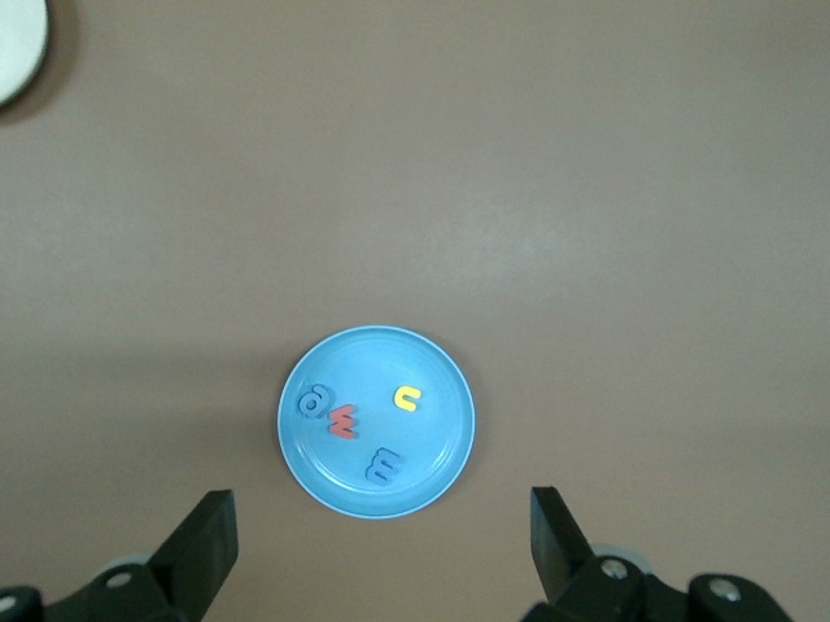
- width of the blue plate in scene: 19.7 centimeters
